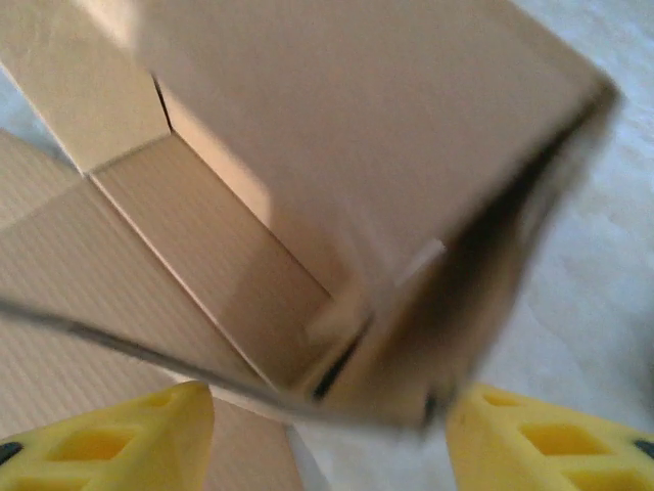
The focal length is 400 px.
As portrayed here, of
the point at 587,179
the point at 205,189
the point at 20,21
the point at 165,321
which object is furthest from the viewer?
the point at 587,179

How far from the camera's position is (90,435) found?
0.230 ft

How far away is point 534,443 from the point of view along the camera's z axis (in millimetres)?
70

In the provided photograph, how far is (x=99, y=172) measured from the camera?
0.202 metres

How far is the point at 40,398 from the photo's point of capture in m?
0.165

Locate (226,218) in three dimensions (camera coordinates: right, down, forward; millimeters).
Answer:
(-50, -16, 202)

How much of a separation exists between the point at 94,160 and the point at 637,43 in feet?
1.176

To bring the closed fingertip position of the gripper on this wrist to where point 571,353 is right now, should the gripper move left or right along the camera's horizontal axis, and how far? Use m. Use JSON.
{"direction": "right", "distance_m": 0.121}

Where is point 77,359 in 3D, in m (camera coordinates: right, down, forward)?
(-0.108, 0.047, 0.171)

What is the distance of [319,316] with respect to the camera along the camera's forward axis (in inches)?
7.46

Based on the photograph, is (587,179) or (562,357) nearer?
(562,357)

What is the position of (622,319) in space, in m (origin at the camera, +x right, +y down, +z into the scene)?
(0.154, 0.036, 0.207)

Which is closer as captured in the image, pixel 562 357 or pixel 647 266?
pixel 562 357

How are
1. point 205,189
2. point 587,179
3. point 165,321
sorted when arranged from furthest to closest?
point 587,179 → point 205,189 → point 165,321

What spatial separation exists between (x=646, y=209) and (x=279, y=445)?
24.1 cm

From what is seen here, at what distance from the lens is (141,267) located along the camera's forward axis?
18.8 centimetres

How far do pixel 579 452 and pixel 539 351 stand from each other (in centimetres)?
14.1

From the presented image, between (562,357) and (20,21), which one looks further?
(562,357)

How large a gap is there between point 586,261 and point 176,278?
213mm

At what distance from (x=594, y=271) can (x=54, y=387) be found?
0.267 meters

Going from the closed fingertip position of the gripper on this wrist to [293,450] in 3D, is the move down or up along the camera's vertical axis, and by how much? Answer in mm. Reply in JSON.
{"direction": "down", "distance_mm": 49}

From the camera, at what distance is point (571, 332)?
201mm

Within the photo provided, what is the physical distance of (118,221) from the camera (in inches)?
7.67

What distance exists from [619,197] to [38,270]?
1.020ft

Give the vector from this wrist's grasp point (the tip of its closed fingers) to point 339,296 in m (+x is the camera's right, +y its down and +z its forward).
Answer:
(0.005, -0.013, 0.098)

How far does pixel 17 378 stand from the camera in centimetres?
16.6

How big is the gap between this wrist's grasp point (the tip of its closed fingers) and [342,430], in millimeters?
91
